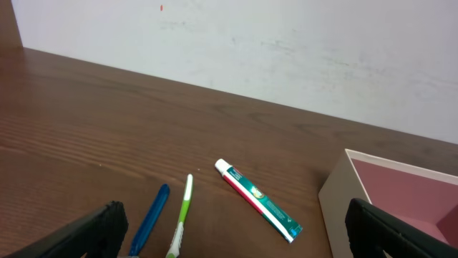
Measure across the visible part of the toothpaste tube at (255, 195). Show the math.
True size ≈ 14.4 cm
Opposite edges: (218, 159), (296, 235)
Size in the image = √((296 − 218)² + (235 − 159)²) = 109 px
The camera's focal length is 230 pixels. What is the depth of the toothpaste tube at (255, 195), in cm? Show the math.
Depth = focal length × true size / size in the image = 230 × 14.4 / 109 = 30.4 cm
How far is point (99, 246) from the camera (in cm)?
8.0
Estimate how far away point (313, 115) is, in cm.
60.7
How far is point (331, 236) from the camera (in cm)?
27.9
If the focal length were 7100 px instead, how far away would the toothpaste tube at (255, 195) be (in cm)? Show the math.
Depth = focal length × true size / size in the image = 7100 × 14.4 / 109 = 938.0 cm
